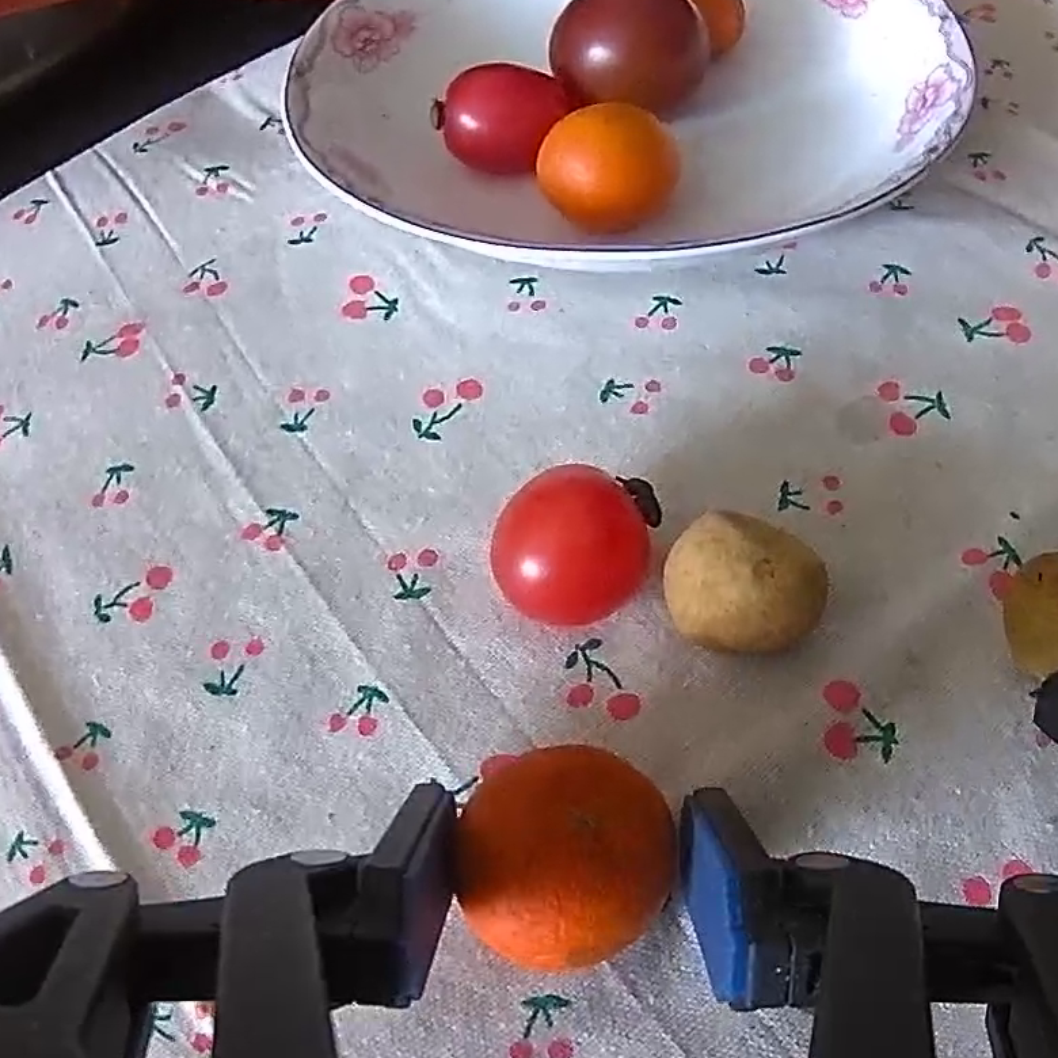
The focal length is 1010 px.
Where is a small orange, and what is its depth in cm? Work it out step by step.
Location: (566, 857)
Edge pixels: (567, 745), (567, 973)
Apparent size = 973 − 745 = 228 px
Actual size ≈ 3.5 cm
Distance from the camera = focal length × actual size ÷ apparent size = 1010 × 3.5 ÷ 228 = 15.5 cm
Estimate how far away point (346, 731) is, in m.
0.183
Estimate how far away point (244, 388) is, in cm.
22.8
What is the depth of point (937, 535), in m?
0.193
